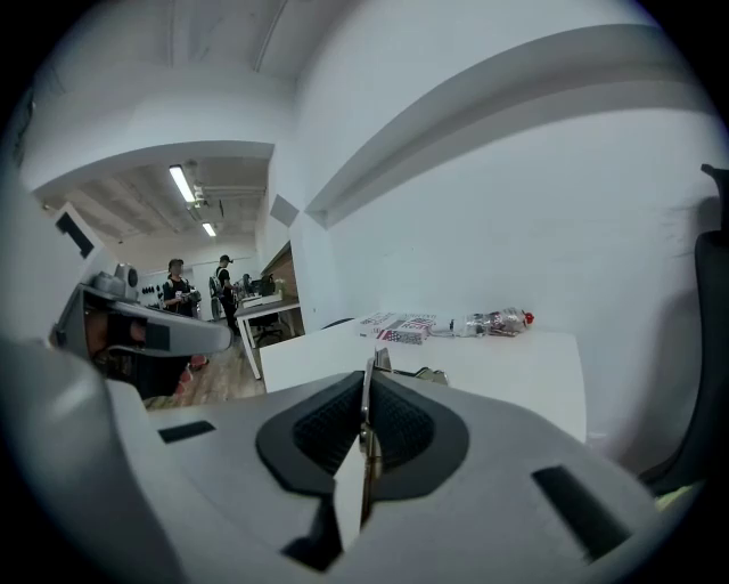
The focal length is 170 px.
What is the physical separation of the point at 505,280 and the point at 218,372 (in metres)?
3.04

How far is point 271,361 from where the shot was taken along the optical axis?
0.48 metres

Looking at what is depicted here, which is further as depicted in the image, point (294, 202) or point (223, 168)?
point (223, 168)

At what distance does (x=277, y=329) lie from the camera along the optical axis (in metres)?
3.54

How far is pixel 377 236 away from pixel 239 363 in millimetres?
2612

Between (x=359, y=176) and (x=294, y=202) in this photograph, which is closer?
(x=359, y=176)

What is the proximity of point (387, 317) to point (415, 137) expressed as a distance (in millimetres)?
735

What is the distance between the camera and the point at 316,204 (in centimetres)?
113.1

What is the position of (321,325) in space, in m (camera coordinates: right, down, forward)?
(-0.319, 0.291, 1.266)

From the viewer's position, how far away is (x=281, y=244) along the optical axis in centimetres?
229.4

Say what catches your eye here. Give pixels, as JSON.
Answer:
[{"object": "blade", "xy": [367, 400]}]

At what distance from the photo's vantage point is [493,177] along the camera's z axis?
38.8 centimetres

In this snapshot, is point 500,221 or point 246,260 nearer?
point 500,221

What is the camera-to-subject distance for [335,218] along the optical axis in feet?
3.81

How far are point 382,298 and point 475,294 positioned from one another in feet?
1.59

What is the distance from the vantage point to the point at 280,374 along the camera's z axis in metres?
0.40

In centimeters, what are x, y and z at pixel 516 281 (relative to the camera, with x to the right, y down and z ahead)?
(44.6, -1.8, 40.3)

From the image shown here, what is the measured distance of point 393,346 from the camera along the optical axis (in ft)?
1.60
